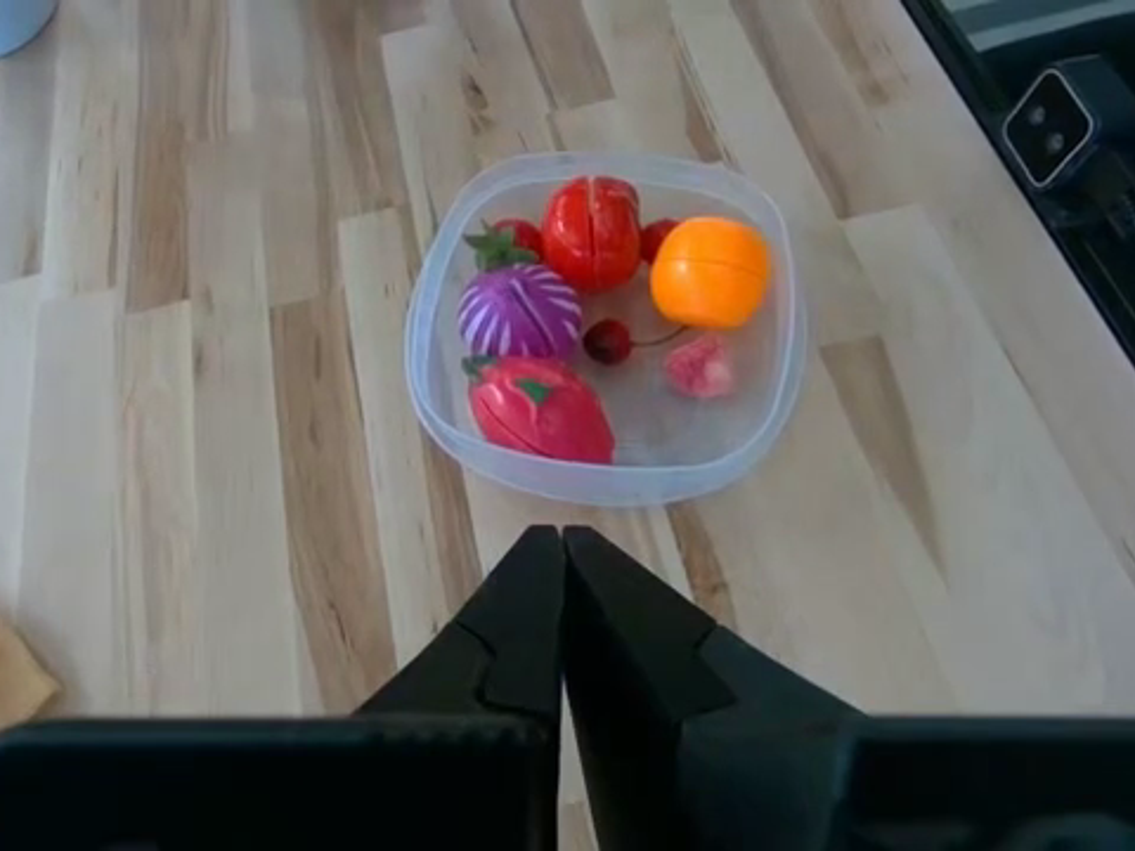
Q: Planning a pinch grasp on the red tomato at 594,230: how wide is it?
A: I'd put it at 4.7 centimeters.
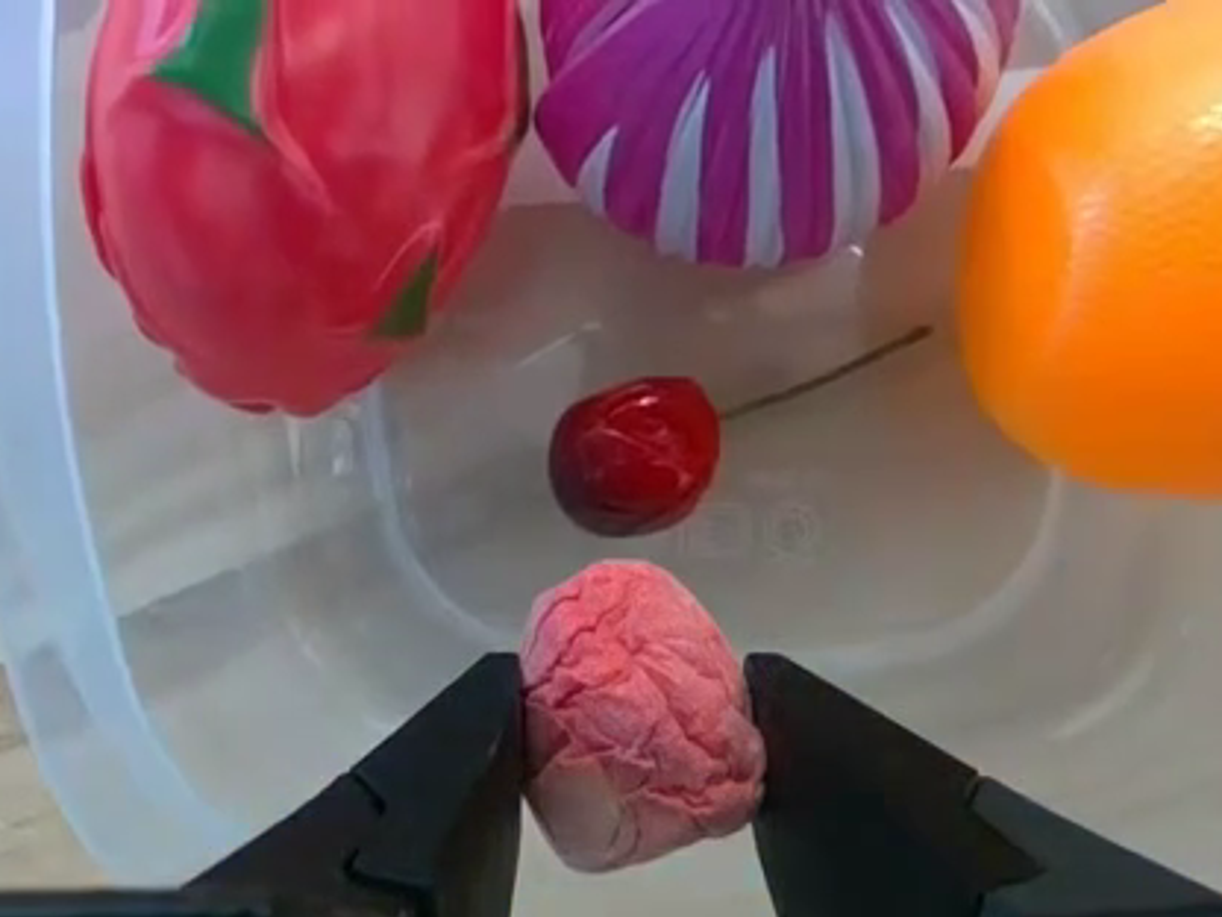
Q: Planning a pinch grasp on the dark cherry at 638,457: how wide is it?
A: I'd put it at 2.1 centimeters.
